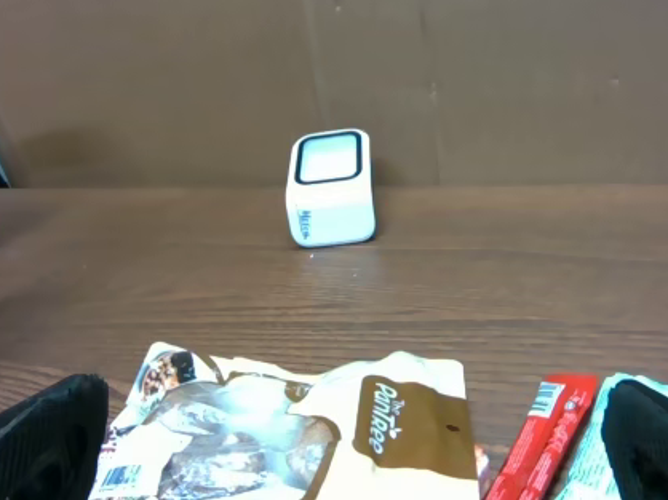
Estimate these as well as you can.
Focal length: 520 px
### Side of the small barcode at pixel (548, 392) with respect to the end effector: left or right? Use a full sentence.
To bring the tool in line with the small barcode at pixel (548, 392), nudge it right.

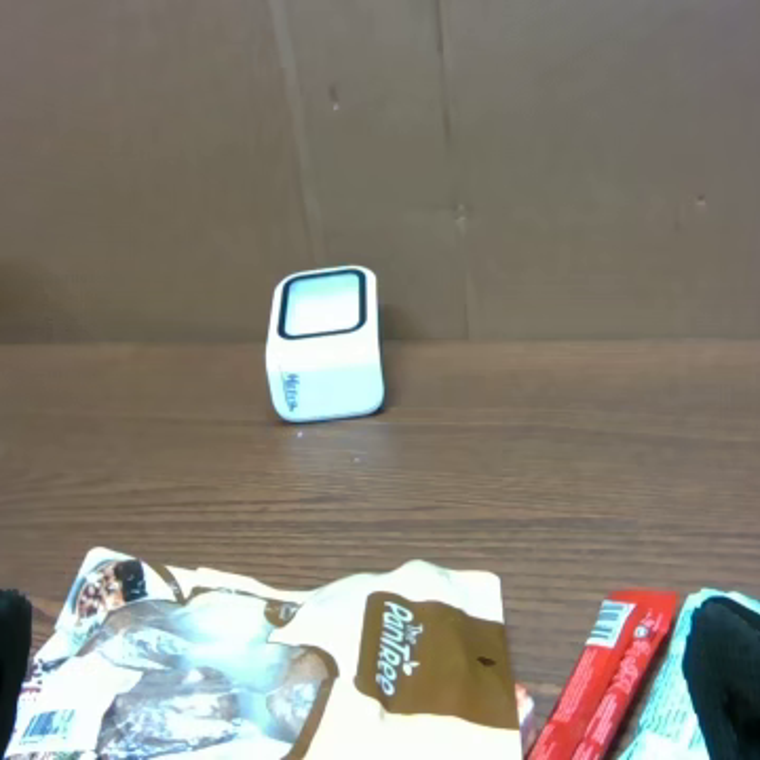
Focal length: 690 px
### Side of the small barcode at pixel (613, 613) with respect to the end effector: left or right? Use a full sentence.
To bring the tool in line with the small barcode at pixel (613, 613), nudge it right.

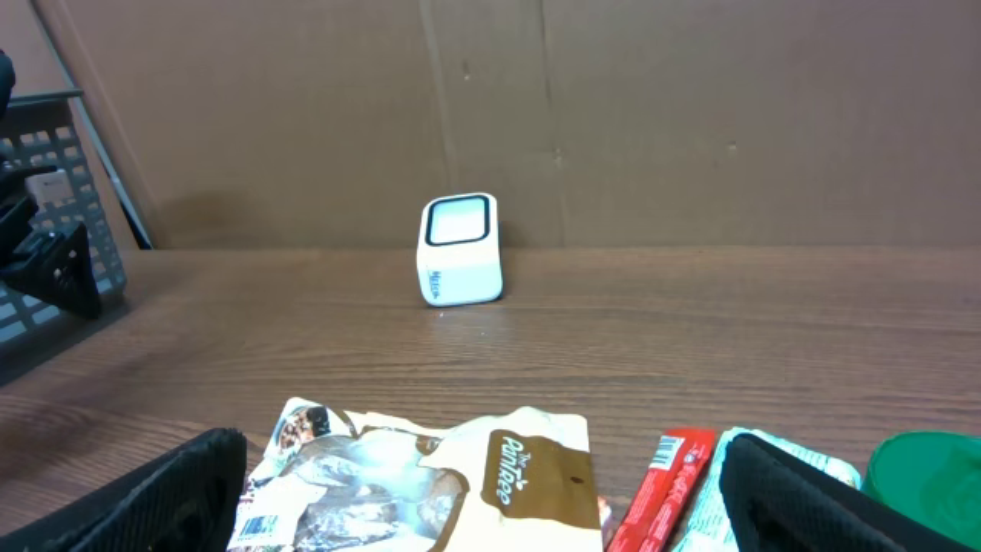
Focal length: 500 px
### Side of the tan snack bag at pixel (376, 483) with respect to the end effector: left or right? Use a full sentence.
To bring the tool in line with the tan snack bag at pixel (376, 483), nudge it left.

